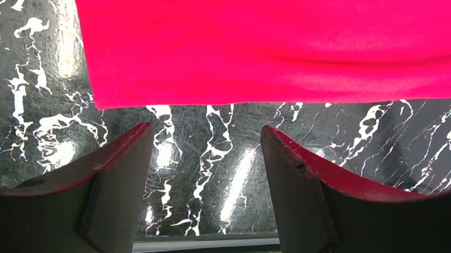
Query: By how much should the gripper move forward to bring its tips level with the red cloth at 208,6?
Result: 3.5 in from the fingertips.
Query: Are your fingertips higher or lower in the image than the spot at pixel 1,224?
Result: In the image, the fingertips appear higher than the spot at pixel 1,224.
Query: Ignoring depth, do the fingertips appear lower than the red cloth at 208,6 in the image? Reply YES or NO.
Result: YES.
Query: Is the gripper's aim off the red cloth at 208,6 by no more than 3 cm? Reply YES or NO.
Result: YES
